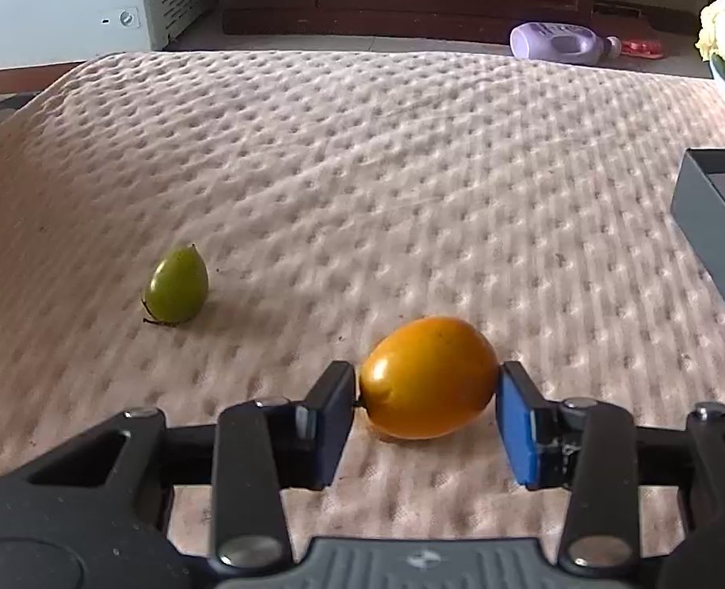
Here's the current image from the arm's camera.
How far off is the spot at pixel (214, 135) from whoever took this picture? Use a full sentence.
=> The spot at pixel (214, 135) has a depth from the camera of 37.7cm.
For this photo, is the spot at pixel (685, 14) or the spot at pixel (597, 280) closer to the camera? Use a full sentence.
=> Looking at the spot at pixel (685, 14) and the spot at pixel (597, 280), the camera sits closer to the spot at pixel (597, 280).
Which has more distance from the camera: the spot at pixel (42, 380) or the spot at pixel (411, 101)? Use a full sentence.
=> As for the spot at pixel (411, 101) and the spot at pixel (42, 380), the farther away is the spot at pixel (411, 101).
